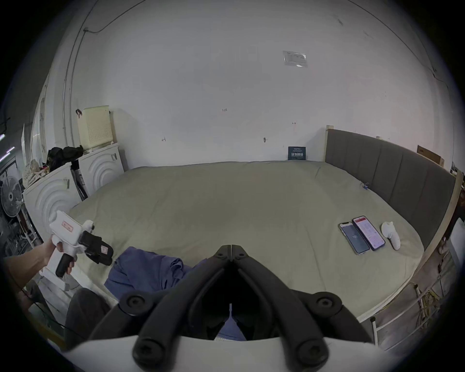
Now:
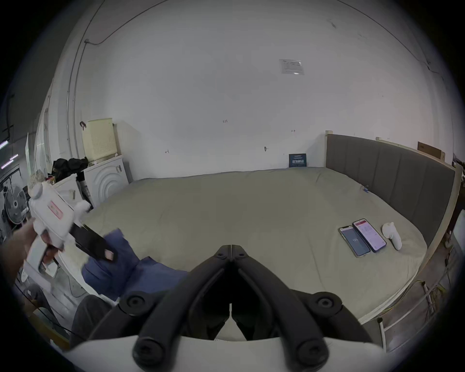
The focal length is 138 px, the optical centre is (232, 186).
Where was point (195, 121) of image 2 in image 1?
[194, 110]
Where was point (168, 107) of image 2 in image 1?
[166, 94]
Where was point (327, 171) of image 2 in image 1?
[326, 166]
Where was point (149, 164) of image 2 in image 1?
[145, 152]
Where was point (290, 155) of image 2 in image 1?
[289, 148]
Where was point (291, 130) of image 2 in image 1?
[292, 123]
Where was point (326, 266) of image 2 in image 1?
[325, 262]
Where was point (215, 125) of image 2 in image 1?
[214, 113]
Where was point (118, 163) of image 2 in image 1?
[113, 151]
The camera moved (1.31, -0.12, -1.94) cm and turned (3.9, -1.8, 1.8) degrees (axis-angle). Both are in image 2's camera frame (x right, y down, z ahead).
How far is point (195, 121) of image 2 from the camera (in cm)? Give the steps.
Same point in image 1: (194, 110)
Lens distortion: too large to triangulate
Estimated depth ≈ 115.7 cm
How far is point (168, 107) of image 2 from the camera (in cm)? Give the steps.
Same point in image 1: (166, 94)
Lens distortion: too large to triangulate
Estimated depth ≈ 111.2 cm
